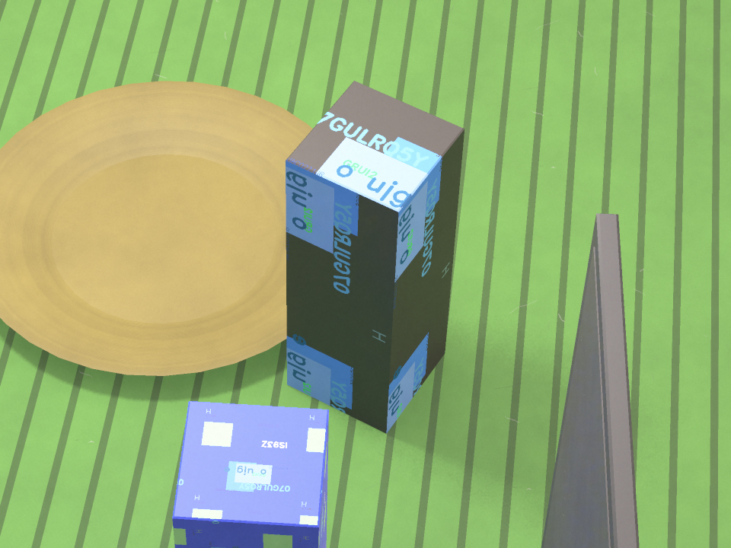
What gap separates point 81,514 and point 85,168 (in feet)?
0.875

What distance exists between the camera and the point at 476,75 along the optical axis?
143.4 cm

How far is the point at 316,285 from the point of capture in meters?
1.170

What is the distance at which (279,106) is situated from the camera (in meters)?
1.382

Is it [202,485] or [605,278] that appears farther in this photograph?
[202,485]

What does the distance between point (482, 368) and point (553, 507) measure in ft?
1.334

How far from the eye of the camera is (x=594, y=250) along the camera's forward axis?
74.9 centimetres

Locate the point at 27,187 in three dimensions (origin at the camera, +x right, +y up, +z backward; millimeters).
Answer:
(-218, 56, -1341)

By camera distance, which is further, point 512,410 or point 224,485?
point 512,410

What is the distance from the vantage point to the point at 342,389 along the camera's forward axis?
4.030 ft

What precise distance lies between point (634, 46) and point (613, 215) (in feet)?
2.394

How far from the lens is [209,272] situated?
130.9 centimetres

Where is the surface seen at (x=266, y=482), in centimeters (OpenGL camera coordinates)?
(-4.7, -9.9, -98.8)

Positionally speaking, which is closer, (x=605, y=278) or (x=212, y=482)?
(x=605, y=278)

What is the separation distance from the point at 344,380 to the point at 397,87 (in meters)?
0.281

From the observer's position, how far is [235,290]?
1.300 metres

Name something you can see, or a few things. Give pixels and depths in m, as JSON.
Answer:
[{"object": "plate", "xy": [148, 227], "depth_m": 1.332}]

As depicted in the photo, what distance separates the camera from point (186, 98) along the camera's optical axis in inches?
54.71
